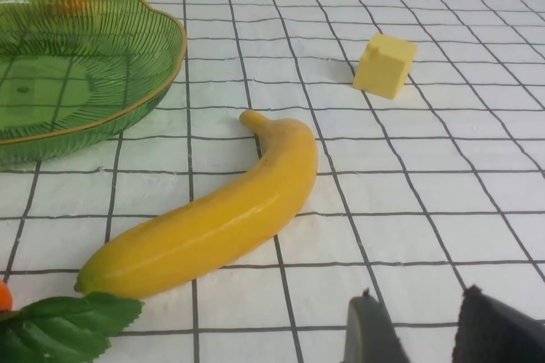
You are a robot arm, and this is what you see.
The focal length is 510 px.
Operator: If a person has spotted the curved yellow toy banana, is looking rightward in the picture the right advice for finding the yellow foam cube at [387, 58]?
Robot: Yes
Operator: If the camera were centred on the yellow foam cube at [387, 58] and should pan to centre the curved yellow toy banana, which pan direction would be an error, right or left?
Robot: Right
